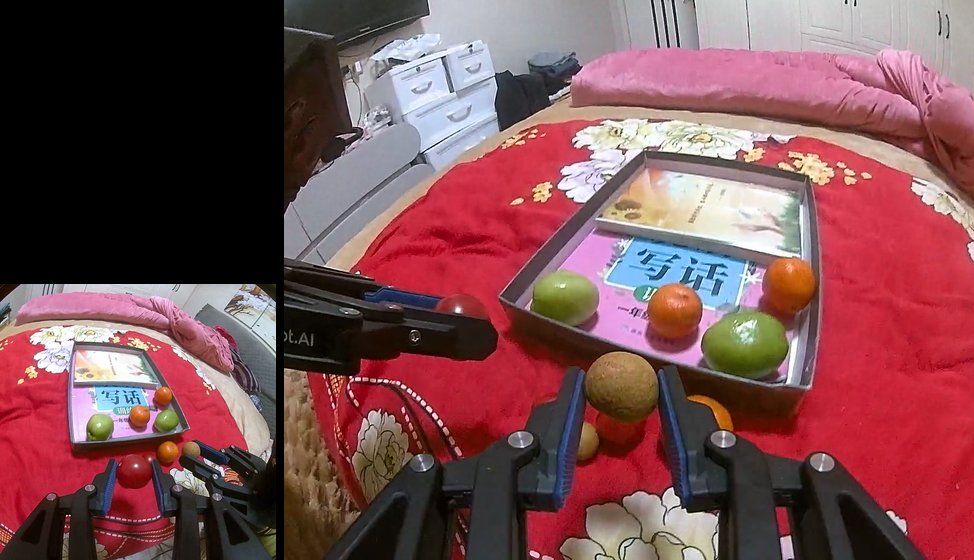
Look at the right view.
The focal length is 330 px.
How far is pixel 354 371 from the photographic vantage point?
0.069 m

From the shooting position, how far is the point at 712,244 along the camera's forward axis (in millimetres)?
296

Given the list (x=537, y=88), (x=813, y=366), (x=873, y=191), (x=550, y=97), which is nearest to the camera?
(x=813, y=366)

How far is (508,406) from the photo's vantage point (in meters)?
0.208

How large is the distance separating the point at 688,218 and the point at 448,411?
0.920ft

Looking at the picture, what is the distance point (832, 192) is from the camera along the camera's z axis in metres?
0.353

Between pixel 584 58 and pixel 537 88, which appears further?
pixel 584 58

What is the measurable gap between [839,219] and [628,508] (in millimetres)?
350

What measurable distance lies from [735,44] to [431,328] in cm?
279.4

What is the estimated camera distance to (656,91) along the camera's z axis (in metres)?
0.707

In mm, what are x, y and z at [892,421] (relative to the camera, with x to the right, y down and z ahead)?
(177, 93, 153)

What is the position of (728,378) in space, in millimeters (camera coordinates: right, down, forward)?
(55, 55, 173)

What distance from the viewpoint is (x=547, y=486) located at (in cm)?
6.5

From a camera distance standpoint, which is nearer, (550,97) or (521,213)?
(521,213)

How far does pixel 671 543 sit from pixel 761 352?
4.76 inches

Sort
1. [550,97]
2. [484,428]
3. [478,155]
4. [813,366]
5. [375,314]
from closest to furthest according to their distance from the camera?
1. [375,314]
2. [813,366]
3. [484,428]
4. [478,155]
5. [550,97]

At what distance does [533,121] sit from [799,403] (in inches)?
33.93

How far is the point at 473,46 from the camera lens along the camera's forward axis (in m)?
1.148

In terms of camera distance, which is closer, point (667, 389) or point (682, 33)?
point (667, 389)

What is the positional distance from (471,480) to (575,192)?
1.239 feet

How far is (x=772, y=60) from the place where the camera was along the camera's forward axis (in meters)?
0.910

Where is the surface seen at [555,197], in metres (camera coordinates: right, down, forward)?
(-0.092, -0.104, 0.399)

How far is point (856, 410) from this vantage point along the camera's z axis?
0.167 meters
